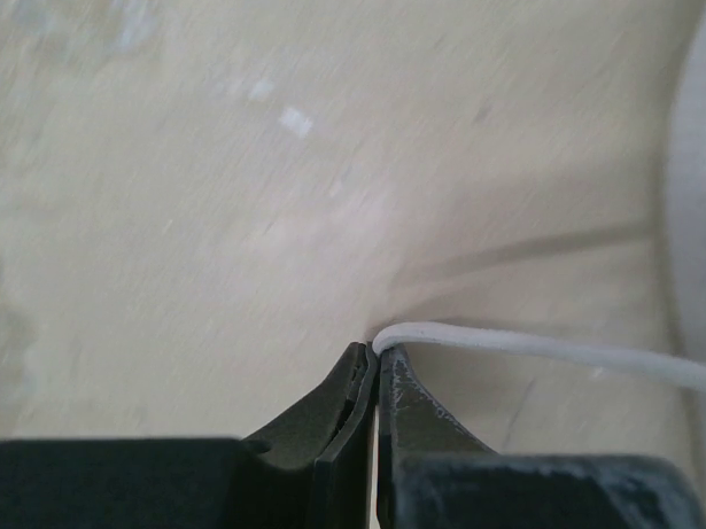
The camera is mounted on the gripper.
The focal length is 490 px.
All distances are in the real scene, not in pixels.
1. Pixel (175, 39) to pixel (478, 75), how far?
88 mm
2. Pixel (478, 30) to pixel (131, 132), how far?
108 mm
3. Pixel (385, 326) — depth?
150 mm
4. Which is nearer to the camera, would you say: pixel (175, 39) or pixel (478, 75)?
pixel (478, 75)
